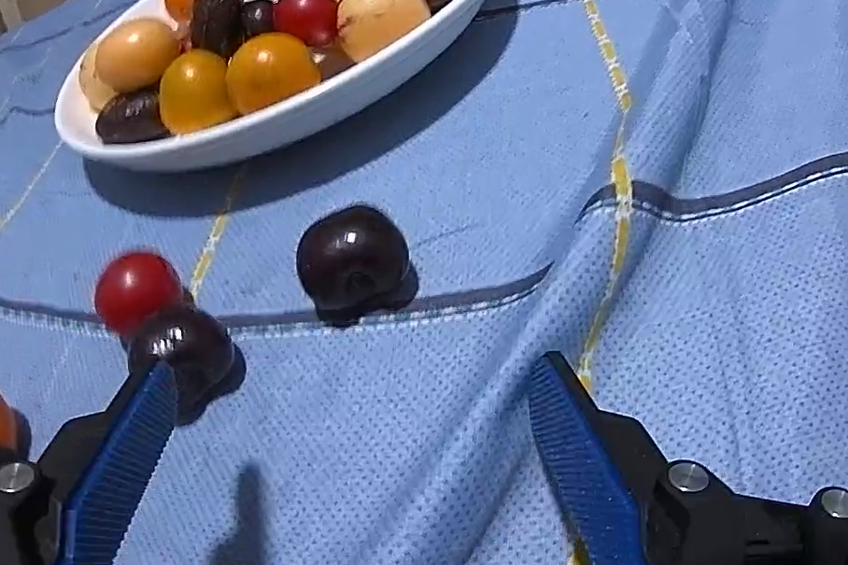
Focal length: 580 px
one word, left or right: which side of the red fruit at (135,285) is the dark fruit at (353,251) on in the picture? Right
Is the dark fruit at (353,251) too wide for the jaws at an opening of 3 in? No
